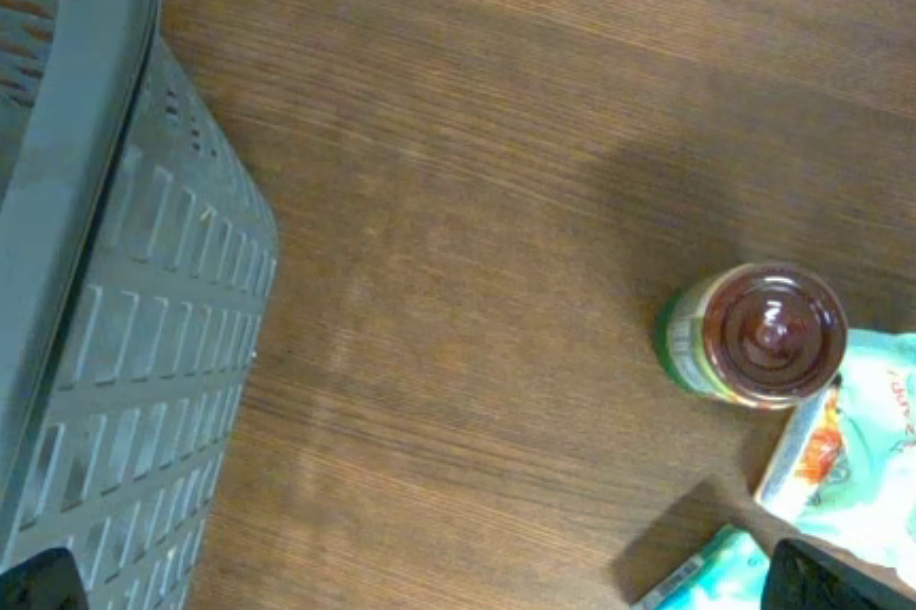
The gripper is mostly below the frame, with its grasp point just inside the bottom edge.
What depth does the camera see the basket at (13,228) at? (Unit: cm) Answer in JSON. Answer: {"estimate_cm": 12.7}
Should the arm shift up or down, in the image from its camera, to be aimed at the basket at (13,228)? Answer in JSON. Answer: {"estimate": "up"}
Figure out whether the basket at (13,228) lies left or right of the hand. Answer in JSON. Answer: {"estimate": "left"}
